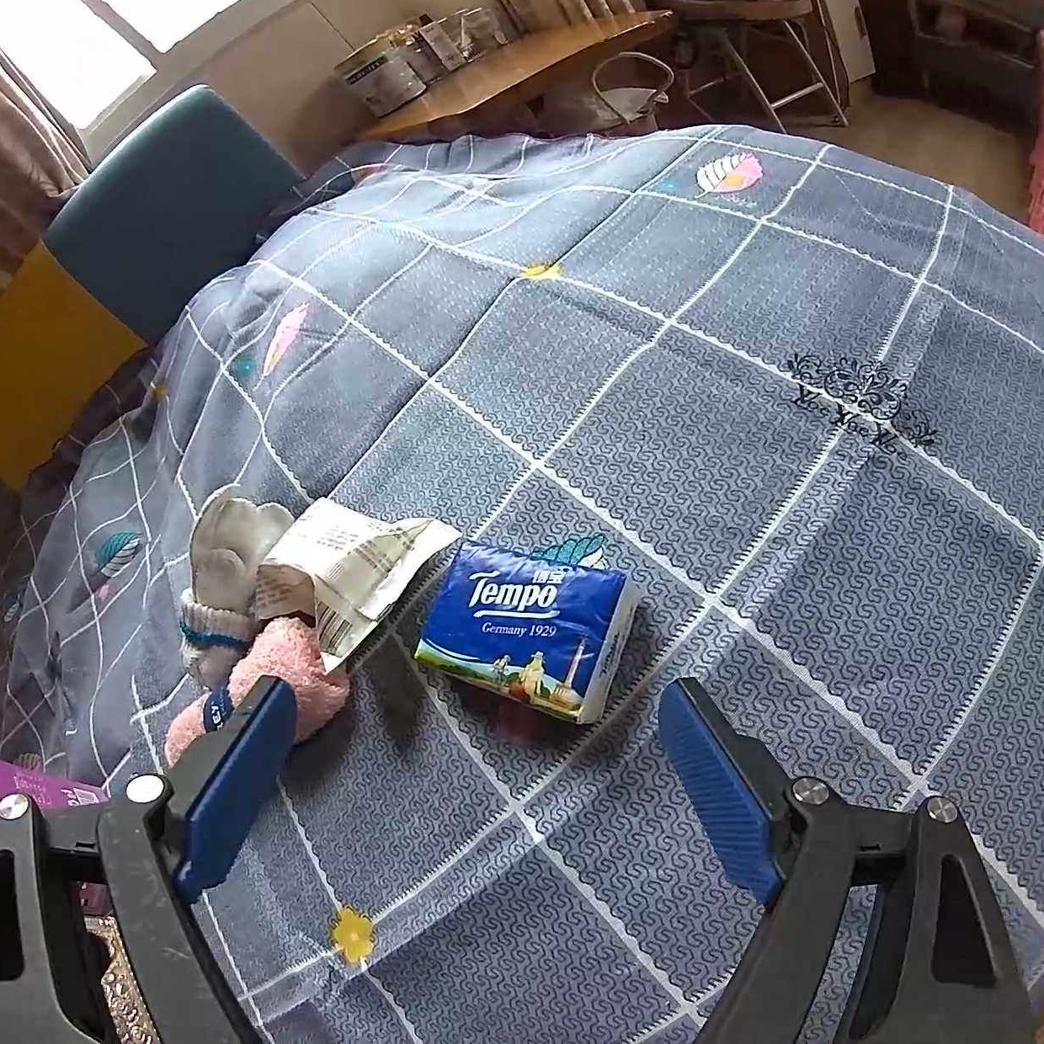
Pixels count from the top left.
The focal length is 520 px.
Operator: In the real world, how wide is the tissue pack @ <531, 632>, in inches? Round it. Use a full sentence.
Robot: Width-wise, the tissue pack @ <531, 632> comes in at 2 inches.
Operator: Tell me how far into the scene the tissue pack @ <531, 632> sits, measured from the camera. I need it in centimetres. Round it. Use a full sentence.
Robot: The tissue pack @ <531, 632> lies at roughly 18 centimetres from the camera.
